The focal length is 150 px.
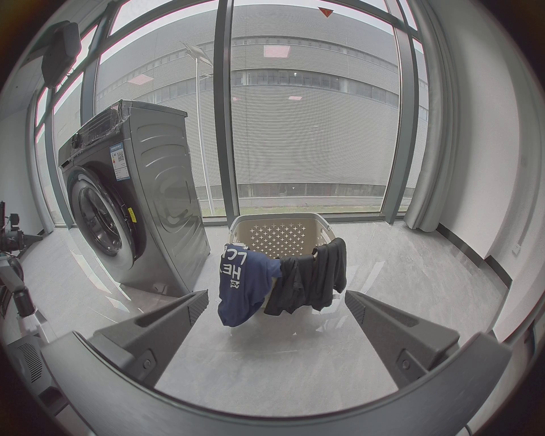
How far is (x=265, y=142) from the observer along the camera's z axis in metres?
1.024

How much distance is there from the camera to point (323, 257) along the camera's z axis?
0.427 metres

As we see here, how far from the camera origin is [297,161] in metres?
1.103

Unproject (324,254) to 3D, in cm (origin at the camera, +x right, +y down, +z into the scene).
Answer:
(15.7, 11.2, 42.7)

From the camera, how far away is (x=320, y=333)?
19.28 inches

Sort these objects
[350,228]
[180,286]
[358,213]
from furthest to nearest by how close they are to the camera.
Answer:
1. [358,213]
2. [350,228]
3. [180,286]

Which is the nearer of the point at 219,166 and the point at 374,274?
the point at 374,274

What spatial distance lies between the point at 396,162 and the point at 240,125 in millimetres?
1384

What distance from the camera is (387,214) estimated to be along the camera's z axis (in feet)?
4.111

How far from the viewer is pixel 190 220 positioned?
26.87 inches

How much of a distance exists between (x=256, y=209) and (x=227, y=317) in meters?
0.950

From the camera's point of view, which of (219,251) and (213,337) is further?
(219,251)

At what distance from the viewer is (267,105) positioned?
89.2 centimetres

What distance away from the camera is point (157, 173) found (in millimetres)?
434

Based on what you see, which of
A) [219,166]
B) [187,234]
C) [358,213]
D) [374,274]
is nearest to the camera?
[187,234]

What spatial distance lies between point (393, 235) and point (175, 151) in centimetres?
162.6

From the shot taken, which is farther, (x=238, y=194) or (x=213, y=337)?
(x=238, y=194)

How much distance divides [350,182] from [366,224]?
0.424 m

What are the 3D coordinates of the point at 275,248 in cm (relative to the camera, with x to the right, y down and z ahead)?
(1.3, 15.6, 73.5)

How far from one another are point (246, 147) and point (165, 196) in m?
0.735

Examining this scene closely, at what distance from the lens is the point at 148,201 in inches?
15.65

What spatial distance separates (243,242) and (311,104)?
1055mm

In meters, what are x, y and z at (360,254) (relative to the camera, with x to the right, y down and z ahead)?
(0.596, 0.250, 0.898)
